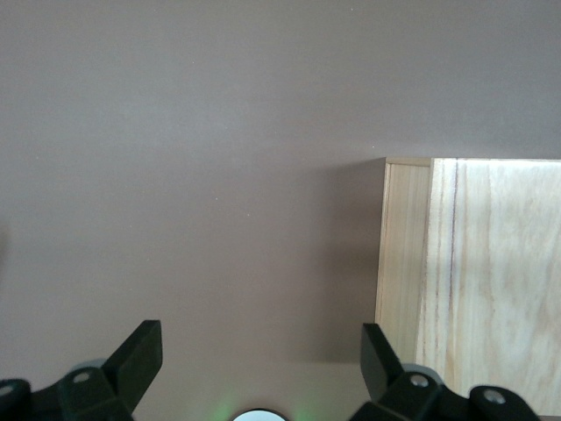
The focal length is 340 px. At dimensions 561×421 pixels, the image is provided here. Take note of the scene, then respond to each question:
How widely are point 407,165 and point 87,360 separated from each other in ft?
2.37

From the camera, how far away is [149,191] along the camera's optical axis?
0.64 m

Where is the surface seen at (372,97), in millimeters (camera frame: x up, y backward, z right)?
(206, -600, 159)

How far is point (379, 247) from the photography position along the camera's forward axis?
64.3 cm

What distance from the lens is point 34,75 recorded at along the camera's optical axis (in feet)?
1.99

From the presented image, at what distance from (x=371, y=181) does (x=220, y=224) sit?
292 millimetres

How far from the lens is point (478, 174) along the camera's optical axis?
0.41 meters

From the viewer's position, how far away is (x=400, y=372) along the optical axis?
0.379 feet

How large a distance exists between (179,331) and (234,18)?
595 mm

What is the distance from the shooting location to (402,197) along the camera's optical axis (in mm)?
524

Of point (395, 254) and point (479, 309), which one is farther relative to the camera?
point (395, 254)

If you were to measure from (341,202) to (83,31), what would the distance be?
0.55 m

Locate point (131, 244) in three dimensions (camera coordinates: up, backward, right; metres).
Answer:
(-0.058, -0.653, -0.294)

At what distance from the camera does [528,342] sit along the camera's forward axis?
17.35 inches

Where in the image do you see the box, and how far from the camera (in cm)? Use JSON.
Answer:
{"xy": [473, 264], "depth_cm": 42.4}

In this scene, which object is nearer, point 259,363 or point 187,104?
point 187,104

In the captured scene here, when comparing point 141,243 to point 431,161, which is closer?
point 431,161

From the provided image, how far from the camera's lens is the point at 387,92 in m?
0.60
